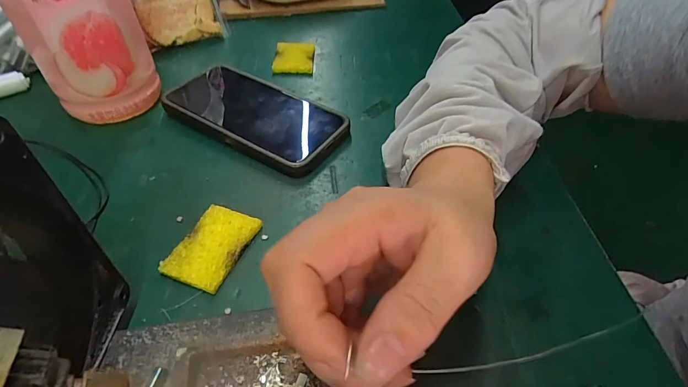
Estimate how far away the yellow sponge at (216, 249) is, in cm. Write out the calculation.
Endpoints: (235, 210), (184, 284)
Physical span ≈ 5.6 cm
Apparent span = √((235 − 184)² + (284 − 210)²) = 90 px
Focal length ≈ 390 px
Distance = focal length × physical span / apparent span = 390 × 5.6 / 90 = 24.3 cm
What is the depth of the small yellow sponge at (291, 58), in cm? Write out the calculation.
Endpoints: (273, 58), (314, 58)
Physical span ≈ 4.3 cm
Apparent span = 314 − 273 = 41 px
Distance = focal length × physical span / apparent span = 390 × 4.3 / 41 = 40.9 cm
